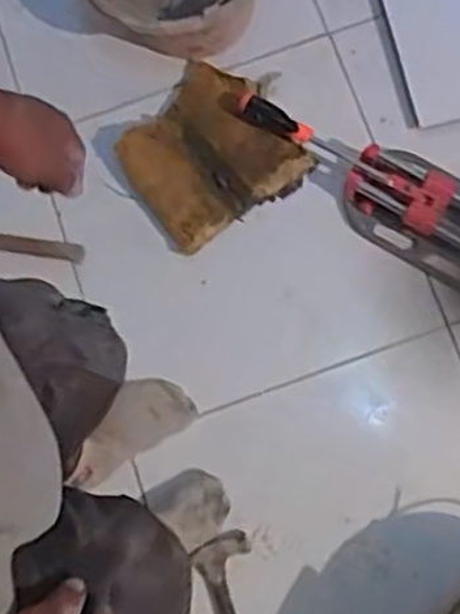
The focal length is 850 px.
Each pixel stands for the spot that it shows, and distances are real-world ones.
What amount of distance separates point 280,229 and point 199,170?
156mm

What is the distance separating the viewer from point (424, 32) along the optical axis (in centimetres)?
188.7

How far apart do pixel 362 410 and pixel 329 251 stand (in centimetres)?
24.7

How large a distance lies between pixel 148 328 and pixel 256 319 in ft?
0.546

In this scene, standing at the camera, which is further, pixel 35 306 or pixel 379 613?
pixel 379 613

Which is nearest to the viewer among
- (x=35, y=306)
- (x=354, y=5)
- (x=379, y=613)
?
(x=35, y=306)

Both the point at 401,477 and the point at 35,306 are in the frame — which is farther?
the point at 401,477

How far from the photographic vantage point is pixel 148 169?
4.305ft

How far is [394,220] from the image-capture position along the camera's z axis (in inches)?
50.23

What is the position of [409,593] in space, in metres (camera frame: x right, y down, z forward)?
(0.255, 0.403, 1.227)

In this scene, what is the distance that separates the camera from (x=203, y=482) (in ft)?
4.062

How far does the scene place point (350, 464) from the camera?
127.2 centimetres

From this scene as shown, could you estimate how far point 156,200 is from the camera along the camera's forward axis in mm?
1316

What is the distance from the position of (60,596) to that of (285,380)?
743 mm

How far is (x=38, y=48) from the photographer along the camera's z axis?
1.427m

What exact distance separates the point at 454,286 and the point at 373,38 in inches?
17.26

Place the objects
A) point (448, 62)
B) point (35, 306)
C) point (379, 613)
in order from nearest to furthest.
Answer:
1. point (35, 306)
2. point (379, 613)
3. point (448, 62)

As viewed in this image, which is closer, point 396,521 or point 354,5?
point 396,521

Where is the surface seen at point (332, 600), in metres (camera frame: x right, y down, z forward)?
(0.147, 0.414, 1.240)

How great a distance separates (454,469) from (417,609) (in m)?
0.200

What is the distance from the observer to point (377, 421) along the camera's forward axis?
127.7 cm

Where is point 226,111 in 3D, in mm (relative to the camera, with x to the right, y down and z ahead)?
(-5, -307, 1313)

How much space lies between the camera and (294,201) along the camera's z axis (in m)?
1.330
